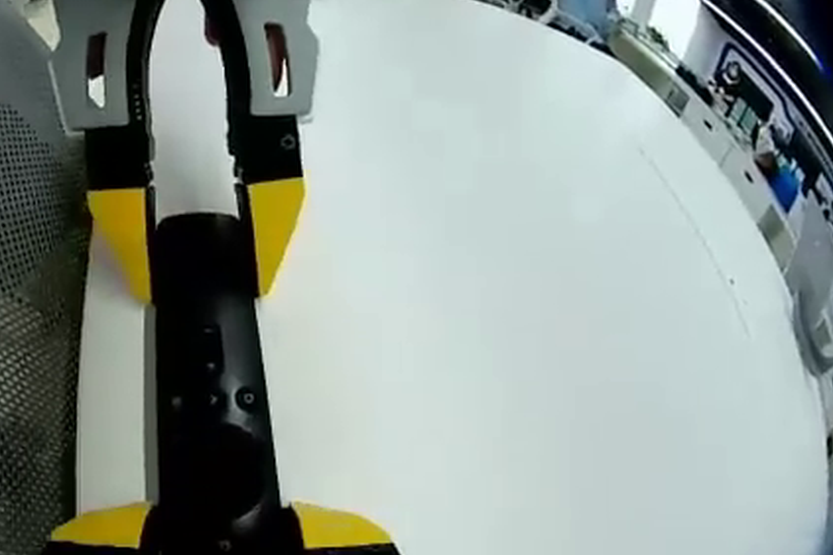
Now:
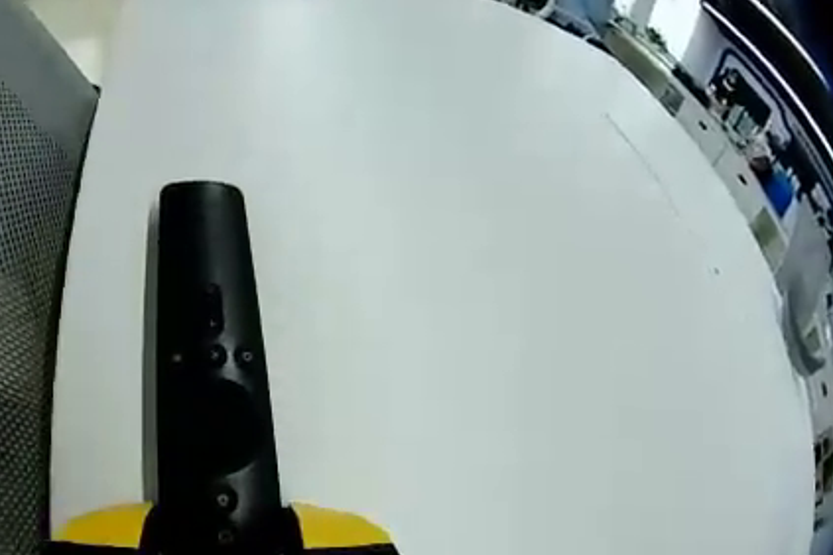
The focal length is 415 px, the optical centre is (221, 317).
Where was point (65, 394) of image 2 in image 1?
[81, 429]
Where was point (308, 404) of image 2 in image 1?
[329, 438]
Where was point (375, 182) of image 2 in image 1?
[392, 205]
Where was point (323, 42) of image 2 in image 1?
[334, 58]
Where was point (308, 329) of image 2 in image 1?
[328, 361]
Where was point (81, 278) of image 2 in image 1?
[95, 308]
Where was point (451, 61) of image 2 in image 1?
[462, 76]
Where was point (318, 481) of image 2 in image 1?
hidden
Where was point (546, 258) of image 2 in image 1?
[562, 280]
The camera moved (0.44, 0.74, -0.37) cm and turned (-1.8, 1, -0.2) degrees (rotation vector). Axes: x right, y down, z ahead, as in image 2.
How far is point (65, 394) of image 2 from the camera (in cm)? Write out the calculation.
Match in image 1: (81, 429)
Lens distortion: too large to triangulate
Depth by eye ≈ 14.6 cm
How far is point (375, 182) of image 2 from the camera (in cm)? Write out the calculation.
Match in image 1: (392, 205)
Lens distortion: too large to triangulate
Depth by eye ≈ 20.0 cm
